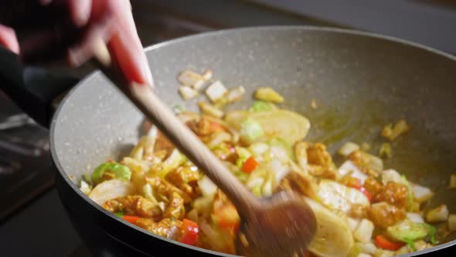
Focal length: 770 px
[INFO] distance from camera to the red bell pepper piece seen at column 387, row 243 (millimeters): 502
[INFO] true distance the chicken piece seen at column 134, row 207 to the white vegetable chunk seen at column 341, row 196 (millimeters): 140
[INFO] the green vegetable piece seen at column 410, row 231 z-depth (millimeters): 496
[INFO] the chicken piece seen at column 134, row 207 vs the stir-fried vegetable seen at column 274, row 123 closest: chicken piece
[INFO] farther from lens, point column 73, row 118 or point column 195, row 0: point column 195, row 0
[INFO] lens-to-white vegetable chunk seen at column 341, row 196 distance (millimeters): 518
